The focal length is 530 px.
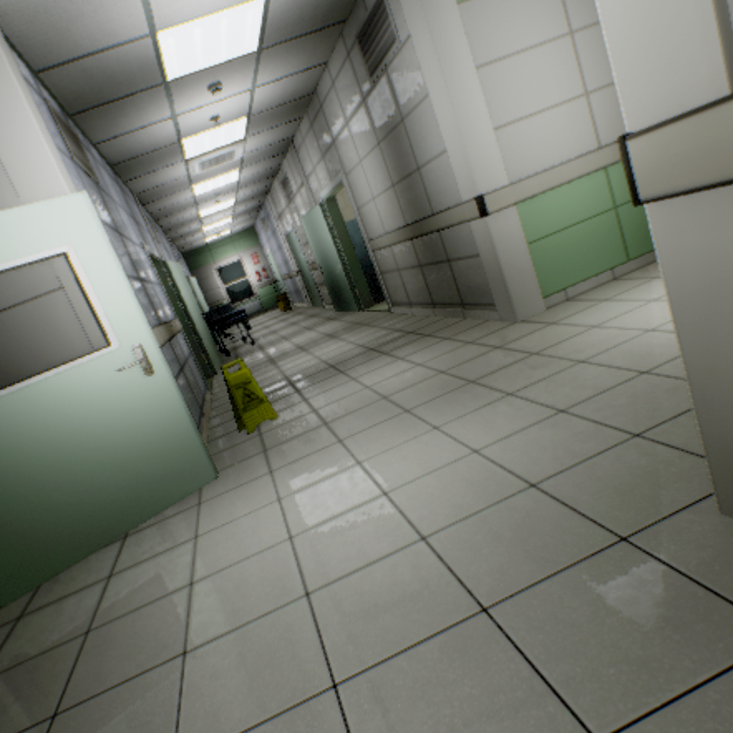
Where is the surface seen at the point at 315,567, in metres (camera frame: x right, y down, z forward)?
(-0.21, 0.84, 2.15)

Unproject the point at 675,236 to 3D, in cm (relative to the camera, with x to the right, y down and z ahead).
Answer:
(79, -33, 145)

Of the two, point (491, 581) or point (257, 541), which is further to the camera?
point (257, 541)

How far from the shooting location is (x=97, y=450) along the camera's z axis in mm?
3123

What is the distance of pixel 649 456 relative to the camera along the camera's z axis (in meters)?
2.12

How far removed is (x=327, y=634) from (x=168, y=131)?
21.7ft

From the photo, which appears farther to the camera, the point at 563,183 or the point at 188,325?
the point at 188,325

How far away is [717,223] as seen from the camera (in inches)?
52.2

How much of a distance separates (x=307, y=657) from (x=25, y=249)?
2.73 m

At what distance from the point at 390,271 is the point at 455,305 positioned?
1.84 meters

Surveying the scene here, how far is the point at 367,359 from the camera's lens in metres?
5.71

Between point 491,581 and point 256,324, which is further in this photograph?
point 256,324

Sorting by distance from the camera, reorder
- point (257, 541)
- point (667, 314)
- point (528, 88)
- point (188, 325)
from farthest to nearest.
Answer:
point (188, 325), point (528, 88), point (667, 314), point (257, 541)

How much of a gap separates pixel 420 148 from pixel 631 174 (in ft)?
13.7

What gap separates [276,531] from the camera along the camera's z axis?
2.59 meters

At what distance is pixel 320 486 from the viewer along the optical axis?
2921mm

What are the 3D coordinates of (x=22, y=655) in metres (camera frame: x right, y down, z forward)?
(-1.58, 1.33, 2.27)

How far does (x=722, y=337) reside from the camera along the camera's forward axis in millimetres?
1437

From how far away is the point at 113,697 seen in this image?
1787 millimetres

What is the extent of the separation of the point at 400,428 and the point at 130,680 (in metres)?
2.00

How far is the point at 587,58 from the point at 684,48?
4188 millimetres

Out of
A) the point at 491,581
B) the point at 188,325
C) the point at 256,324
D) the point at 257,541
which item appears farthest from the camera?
the point at 256,324

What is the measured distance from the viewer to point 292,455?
3593 mm
